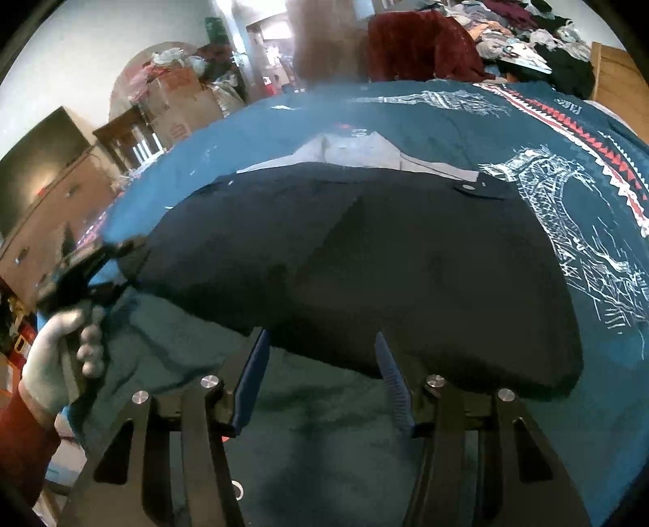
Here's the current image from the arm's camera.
Prompt: Nearer to camera: the surface at (501, 225), or the surface at (311, 435)?
Response: the surface at (311, 435)

Prompt: depth from camera for the surface at (258, 189)
Response: about 330 millimetres

Prompt: Tell me which of the bed at (467, 122) and the surface at (384, 470) sits nearer to the lens.
Response: the surface at (384, 470)

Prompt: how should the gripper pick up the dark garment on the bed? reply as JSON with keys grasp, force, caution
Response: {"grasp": "pinch the near edge of the fabric", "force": "light but firm enough not to slip", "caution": "avoid catching the bed cover underneath"}

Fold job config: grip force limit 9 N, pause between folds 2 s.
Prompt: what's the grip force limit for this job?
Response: 9 N

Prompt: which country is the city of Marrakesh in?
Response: Marrakesh is in Morocco.

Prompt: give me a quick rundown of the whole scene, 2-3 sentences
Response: A dark garment is laid out on a bed with a blue patterned cover, with a white piece of fabric partly under it. Two black gripper jaws with blue pads are in the foreground, and a gloved hand on the left holds another black device. Behind the bed there's a heap of clothes, some cardboard boxes and a wooden dresser.

